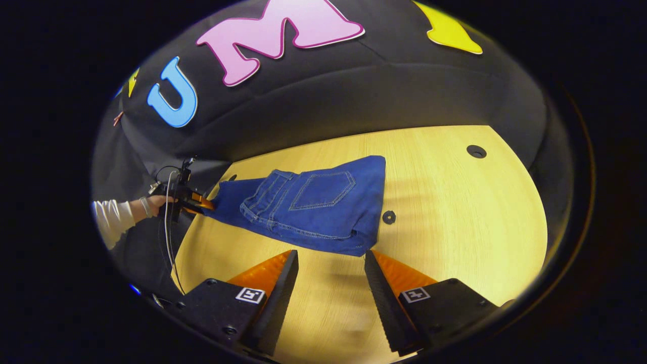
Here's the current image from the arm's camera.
the depth at the black cloth wall near column 353, row 96 (centimetres)? Digits only.
Answer: 34.3
Camera-to-back pocket near column 323, row 190 range (centimetres)? Digits only.
Answer: 32.6
How far into the scene is the wooden table near column 455, row 232, counting from the camera (centimetres)? Digits only.
Answer: 19.3
Tell me which of the surface at column 251, row 250 and the surface at column 260, row 125 sits nearer to the lens.
Answer: surface at column 251, row 250
Kindly provide the distance between the wooden table near column 455, row 232 and the back pocket near column 323, row 190. (in centimetres) Digits only.
Answer: 26.8
Please determine whether the surface at column 435, row 218 is closer to the camera than the surface at column 290, row 169. Write 1 for yes and 0 for no.
Answer: 1
Quick one: depth of the surface at column 336, row 243 (centimetres)? Digits only.
Answer: 25.1
Need depth of the surface at column 340, row 117 from the camera. (in centimetres) Digits only.
Answer: 41.3
